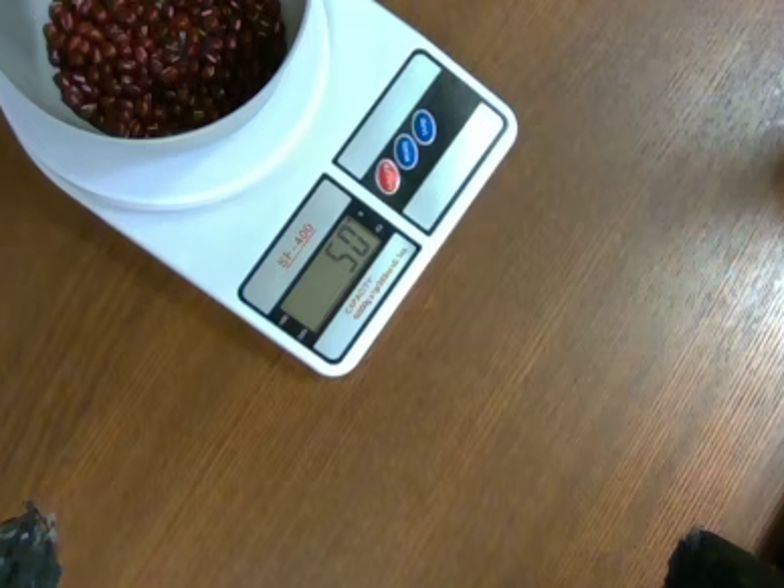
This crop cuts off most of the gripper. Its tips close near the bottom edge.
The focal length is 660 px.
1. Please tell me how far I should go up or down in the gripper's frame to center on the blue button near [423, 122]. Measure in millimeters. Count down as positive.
-24
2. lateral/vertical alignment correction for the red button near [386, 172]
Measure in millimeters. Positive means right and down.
[+7, -4]
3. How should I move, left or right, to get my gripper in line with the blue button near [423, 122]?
right
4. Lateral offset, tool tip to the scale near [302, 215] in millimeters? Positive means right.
-32
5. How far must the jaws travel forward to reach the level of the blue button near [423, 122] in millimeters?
244
